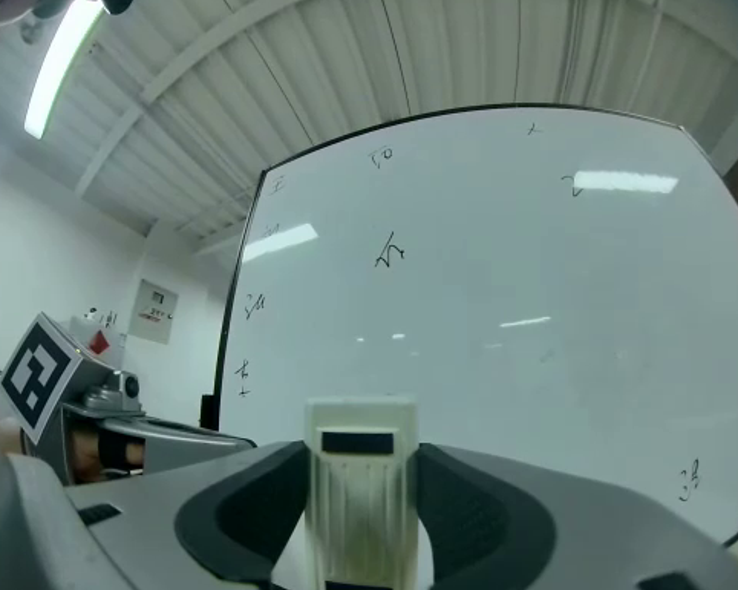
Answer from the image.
In three-dimensional space, how far apart are the spot at (553, 212) and the eraser at pixel (363, 509)? Measure in cm. Digits only.

39.7

Which one's nearer, the eraser at pixel (363, 509) or the spot at (553, 212)?

eraser at pixel (363, 509)

How far does the spot at (305, 308) lie from the point of view of this shot? Measure in cm. Digits only.

33.8

The spot at (199, 147) — depth? Measure in cm. Digits only.

147.6

Which is closer: the spot at (414, 532), the spot at (360, 334)?

spot at (414, 532)

camera to the spot at (256, 181) distance pls
Measure in cm. Digits only.

189.6

If I drew a straight line from the spot at (466, 124) to the spot at (414, 532), how long would it be? Measure in cm. Digits only.

57.8

Please report the distance between the lens and the spot at (466, 124). Measure in cm. Digits only.

39.9

